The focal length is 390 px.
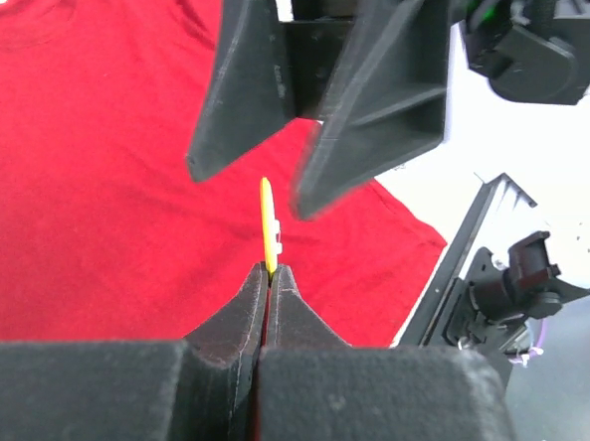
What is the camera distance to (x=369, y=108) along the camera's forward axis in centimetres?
14.4

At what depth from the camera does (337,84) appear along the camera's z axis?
0.136 meters

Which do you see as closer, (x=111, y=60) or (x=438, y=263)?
(x=111, y=60)

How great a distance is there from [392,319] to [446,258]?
163 millimetres

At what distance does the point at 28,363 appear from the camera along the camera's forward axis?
32 millimetres

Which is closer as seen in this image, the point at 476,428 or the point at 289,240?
the point at 476,428

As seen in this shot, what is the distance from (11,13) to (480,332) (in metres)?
0.699

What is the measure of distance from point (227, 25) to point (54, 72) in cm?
35.8

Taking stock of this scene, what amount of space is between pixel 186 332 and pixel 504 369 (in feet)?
1.428

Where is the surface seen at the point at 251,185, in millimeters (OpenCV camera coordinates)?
(-54, -43, 479)

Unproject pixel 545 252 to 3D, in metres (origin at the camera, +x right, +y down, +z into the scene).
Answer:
(0.294, 0.038, 0.457)

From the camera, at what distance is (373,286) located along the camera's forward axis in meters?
0.492

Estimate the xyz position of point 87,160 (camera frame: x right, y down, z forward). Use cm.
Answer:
(-21.5, -6.2, 39.8)

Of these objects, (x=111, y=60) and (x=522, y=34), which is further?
(x=111, y=60)

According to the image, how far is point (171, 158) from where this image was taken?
17.55 inches

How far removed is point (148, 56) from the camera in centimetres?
49.6

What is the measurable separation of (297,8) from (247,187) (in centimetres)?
29.7

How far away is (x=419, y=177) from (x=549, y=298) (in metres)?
0.268

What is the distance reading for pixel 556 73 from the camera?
202mm

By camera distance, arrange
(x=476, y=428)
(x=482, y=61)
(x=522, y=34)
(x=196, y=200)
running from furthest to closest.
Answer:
(x=196, y=200), (x=482, y=61), (x=522, y=34), (x=476, y=428)

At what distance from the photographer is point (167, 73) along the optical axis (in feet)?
1.634

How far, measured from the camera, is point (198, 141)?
16.5 cm

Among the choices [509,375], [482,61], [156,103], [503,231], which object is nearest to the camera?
[482,61]
